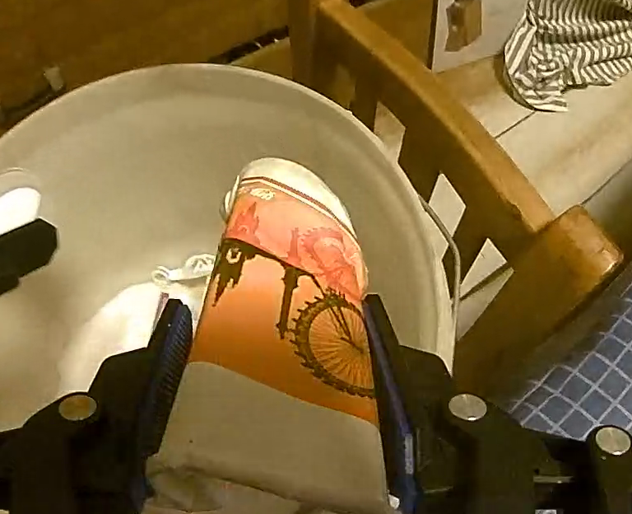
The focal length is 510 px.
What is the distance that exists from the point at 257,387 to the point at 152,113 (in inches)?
6.88

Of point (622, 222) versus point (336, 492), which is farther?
point (622, 222)

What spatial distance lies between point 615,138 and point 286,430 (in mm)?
897

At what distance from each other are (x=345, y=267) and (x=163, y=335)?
0.156ft

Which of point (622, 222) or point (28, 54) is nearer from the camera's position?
point (28, 54)

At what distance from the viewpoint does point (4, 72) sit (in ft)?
1.394

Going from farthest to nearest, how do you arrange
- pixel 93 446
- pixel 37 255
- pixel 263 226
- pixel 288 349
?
pixel 37 255
pixel 263 226
pixel 288 349
pixel 93 446

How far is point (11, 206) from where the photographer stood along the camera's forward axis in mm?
176

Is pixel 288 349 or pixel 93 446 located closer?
pixel 93 446

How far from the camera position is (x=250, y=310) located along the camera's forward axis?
4.08 inches

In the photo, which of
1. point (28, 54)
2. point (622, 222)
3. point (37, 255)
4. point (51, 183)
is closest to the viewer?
point (37, 255)

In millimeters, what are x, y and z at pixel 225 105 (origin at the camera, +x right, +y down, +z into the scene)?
(-41, -69, 222)

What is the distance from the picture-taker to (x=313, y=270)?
116 millimetres

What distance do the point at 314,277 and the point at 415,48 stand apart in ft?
2.329

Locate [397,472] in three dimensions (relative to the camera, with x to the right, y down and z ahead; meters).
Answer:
(0.014, 0.036, 0.079)

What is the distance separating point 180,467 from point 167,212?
0.217 metres

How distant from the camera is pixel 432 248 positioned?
0.554 feet

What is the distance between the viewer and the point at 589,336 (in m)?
0.193

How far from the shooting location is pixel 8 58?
415 millimetres

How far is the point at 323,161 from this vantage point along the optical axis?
0.212 meters

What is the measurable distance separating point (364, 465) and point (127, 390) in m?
0.043

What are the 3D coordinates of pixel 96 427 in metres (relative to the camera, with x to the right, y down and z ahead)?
(-0.035, 0.029, 0.075)

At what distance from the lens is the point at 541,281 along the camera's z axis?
0.588 feet
